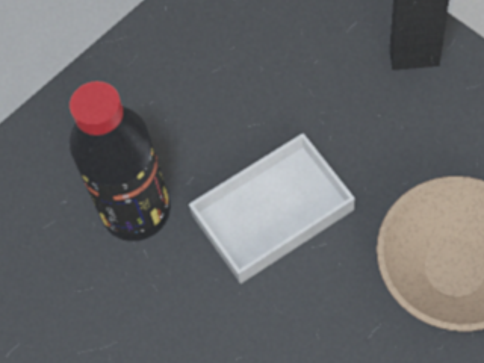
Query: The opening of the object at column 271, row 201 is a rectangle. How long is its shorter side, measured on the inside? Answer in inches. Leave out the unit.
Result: 2.4
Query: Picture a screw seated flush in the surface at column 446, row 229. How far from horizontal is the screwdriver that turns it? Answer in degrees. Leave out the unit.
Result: 50
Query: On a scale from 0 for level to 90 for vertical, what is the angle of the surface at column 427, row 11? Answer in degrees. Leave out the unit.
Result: 90
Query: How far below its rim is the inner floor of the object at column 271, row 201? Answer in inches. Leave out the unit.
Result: 0.7
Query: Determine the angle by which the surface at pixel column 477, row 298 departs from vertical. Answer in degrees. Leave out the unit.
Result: 51
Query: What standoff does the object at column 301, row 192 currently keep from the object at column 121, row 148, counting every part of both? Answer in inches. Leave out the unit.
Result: 0.6
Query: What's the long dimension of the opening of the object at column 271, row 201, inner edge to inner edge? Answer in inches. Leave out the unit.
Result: 3.8
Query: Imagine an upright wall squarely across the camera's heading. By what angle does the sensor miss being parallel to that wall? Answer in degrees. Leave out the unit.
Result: 64
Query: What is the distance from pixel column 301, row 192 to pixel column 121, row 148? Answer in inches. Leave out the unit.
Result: 6.6
